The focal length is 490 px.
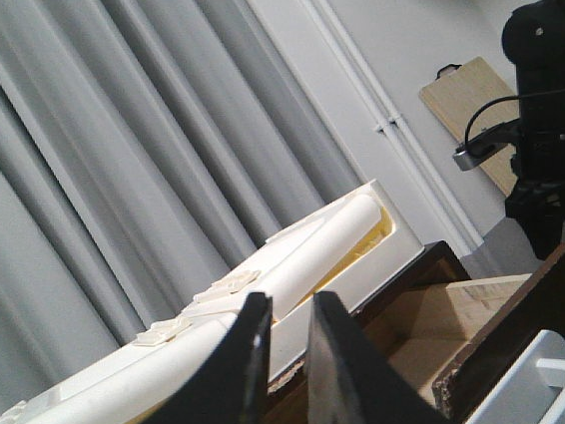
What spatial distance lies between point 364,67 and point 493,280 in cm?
94.2

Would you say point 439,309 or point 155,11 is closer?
point 439,309

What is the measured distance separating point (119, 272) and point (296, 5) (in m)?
0.790

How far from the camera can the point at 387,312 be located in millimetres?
494

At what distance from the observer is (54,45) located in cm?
89.3

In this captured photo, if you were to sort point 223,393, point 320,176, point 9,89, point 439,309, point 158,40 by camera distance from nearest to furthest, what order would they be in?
point 223,393, point 439,309, point 9,89, point 158,40, point 320,176

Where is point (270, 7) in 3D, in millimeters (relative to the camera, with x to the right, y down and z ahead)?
(-30, -496, 1175)

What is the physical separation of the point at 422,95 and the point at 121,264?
892 millimetres

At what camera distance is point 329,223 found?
15.65 inches

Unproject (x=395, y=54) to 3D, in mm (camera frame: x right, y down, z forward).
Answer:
(307, -427, 1311)

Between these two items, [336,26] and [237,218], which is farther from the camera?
[336,26]

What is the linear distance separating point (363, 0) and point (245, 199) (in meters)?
0.703

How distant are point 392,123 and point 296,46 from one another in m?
0.303

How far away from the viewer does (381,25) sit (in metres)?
1.321

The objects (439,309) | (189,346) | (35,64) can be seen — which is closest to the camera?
(189,346)

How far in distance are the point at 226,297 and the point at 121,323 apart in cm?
45.3

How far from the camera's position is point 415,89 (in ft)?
4.273

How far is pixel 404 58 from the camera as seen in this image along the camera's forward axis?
1.323 m

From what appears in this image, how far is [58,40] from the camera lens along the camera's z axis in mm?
890

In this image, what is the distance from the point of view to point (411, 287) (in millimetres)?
451

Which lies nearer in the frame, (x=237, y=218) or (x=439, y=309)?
(x=439, y=309)

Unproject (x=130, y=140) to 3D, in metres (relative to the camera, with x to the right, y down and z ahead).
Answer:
(-0.276, -0.131, 0.894)

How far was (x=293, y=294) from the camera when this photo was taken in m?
0.360
